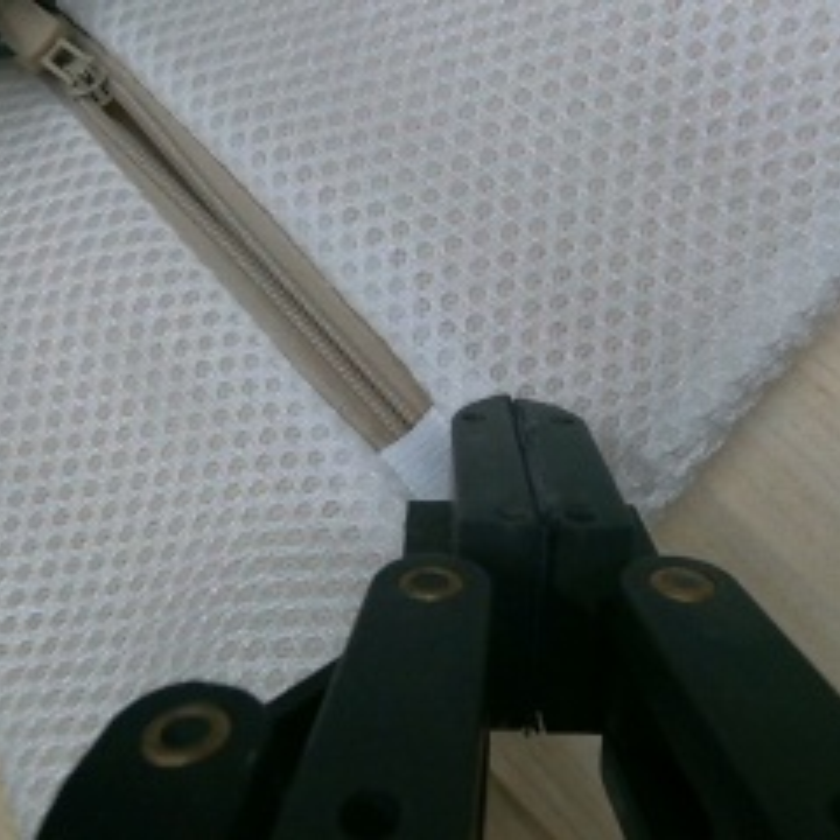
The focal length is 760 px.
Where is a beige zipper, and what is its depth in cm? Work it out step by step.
Pixel: (320, 334)
Endpoints: (180, 229), (235, 180)
Size in pixels = √((235 - 180)² + (229 - 180)²) = 74 px
Real size ≈ 1.3 cm
Depth = focal length · real size / size in pixels = 760 · 1.3 / 74 = 13.4 cm
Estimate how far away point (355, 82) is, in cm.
12.6
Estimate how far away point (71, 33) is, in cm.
13.6
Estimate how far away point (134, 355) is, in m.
0.125
